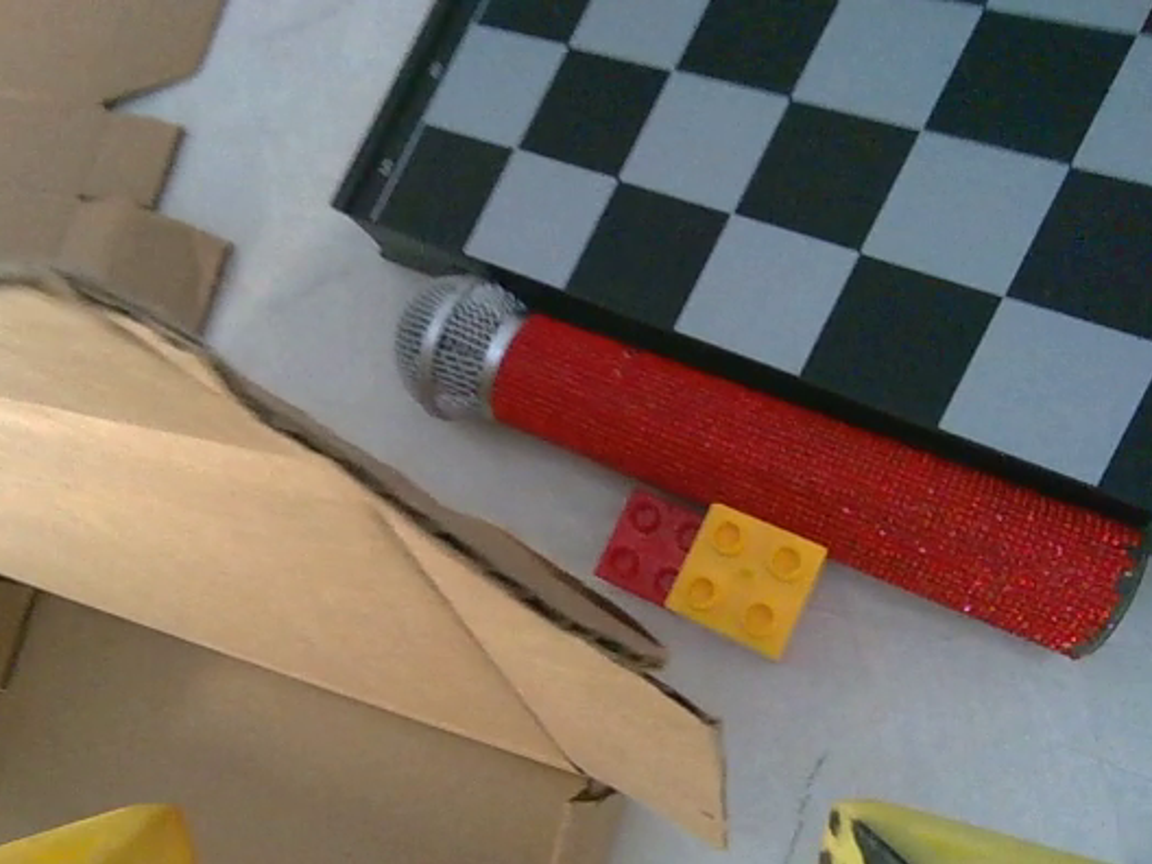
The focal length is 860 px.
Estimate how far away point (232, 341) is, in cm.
37.1
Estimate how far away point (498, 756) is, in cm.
29.8
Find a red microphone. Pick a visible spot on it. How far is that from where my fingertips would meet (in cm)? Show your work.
Where the fingertips would meet: pixel (503, 850), depth ≈ 9.3 cm
Red microphone: pixel (762, 470), depth ≈ 24.5 cm
Ahead = object depth − fingertip depth = 24.5 − 9.3 = 15.2 cm
Right of the fingertips ≈ 7.7 cm
Down from the fingertips ≈ -5.1 cm
Straight-line distance = √(ahead² + right² + down²) = √(15.2² + 7.7² + (-5.1)²) = 17.8 cm
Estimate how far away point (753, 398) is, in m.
0.253
